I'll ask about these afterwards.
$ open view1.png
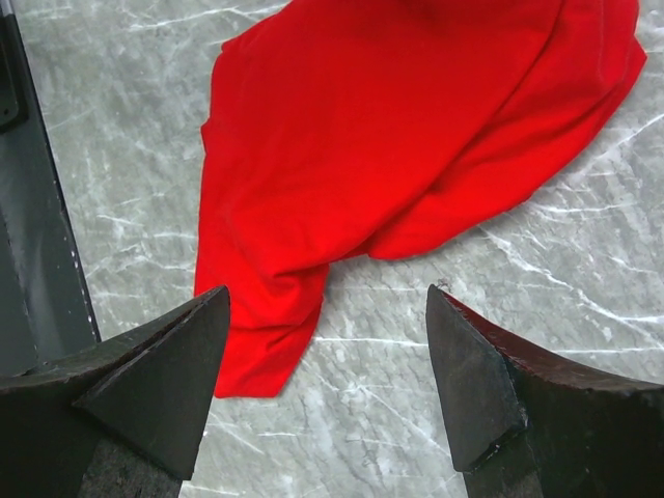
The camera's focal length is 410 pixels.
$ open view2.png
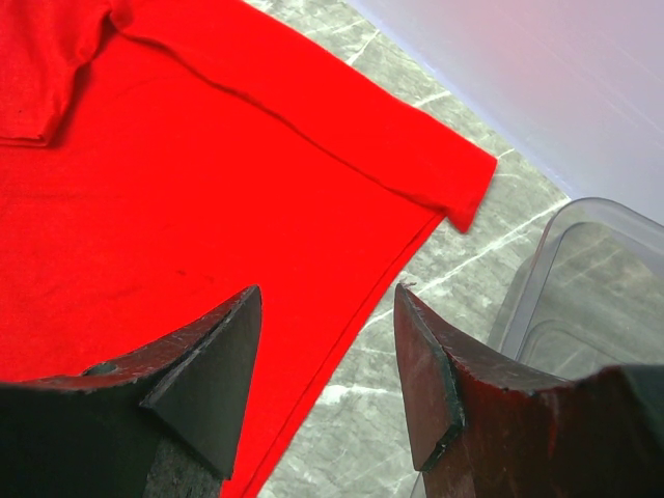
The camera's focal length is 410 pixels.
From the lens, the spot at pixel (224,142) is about fourteen inches away.
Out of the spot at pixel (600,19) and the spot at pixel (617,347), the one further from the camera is the spot at pixel (617,347).
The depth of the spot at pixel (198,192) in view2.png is thirteen inches.
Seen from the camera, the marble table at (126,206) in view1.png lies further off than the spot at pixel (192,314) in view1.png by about ten inches.
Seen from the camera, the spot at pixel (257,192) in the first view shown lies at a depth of eleven inches.
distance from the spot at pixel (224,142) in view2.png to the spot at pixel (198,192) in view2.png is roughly two inches
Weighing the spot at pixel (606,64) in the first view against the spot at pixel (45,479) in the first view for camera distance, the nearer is the spot at pixel (45,479) in the first view.
